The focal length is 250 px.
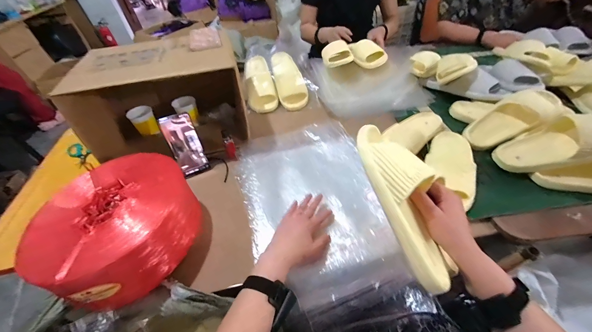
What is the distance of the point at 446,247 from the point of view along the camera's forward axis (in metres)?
0.381

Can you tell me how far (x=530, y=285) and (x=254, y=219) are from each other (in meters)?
0.590

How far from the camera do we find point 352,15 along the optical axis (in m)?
1.241

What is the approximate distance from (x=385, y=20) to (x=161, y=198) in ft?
4.397

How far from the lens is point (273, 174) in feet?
2.117

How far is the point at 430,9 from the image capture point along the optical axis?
1.693 m

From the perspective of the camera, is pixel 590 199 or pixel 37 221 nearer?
pixel 37 221

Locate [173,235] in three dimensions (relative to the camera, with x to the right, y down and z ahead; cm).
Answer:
(-25.5, 14.4, 52.7)

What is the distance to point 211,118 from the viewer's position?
776mm

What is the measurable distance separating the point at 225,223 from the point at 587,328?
865 millimetres

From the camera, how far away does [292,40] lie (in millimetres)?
2684

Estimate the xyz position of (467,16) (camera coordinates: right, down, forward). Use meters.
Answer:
(0.894, -0.780, 1.318)

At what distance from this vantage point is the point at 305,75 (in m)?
0.993

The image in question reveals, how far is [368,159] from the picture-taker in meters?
0.375

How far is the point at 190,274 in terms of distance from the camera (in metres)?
0.549

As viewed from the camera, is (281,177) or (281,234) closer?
(281,234)

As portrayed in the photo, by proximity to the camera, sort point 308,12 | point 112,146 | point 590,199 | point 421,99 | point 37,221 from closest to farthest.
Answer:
point 37,221, point 590,199, point 112,146, point 421,99, point 308,12

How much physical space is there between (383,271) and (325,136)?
396 millimetres

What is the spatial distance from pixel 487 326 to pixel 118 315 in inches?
22.45

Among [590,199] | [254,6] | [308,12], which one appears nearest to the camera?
[590,199]

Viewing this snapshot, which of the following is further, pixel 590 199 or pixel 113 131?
pixel 113 131

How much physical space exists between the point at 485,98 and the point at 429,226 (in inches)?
25.08

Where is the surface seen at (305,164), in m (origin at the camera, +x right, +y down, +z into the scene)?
(0.026, -0.005, 0.677)
